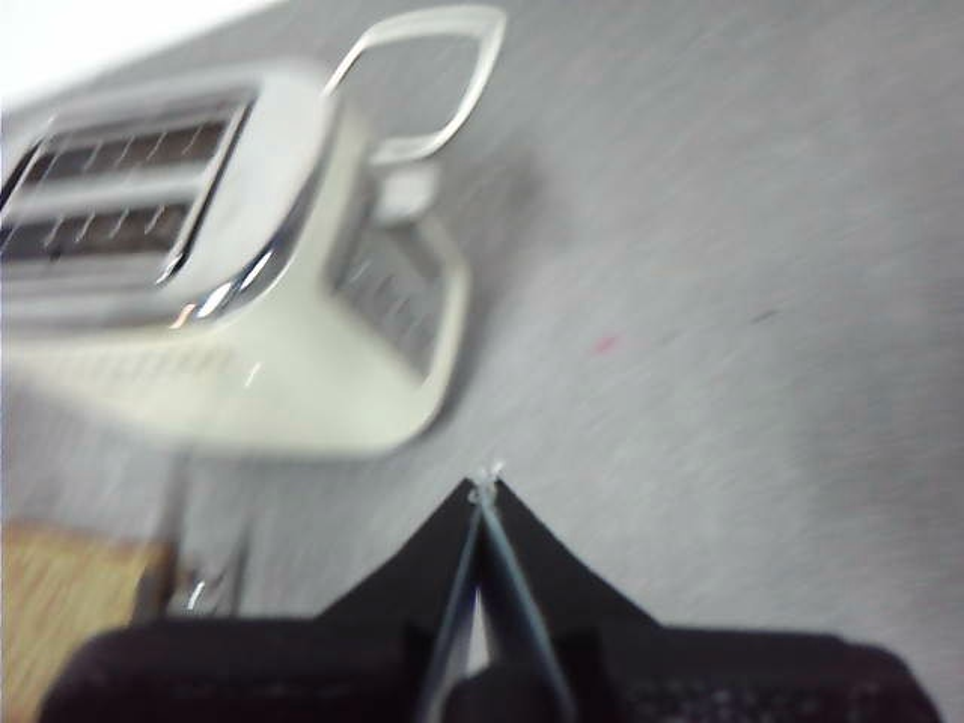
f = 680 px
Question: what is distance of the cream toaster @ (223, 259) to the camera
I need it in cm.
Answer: 27.5 centimeters.

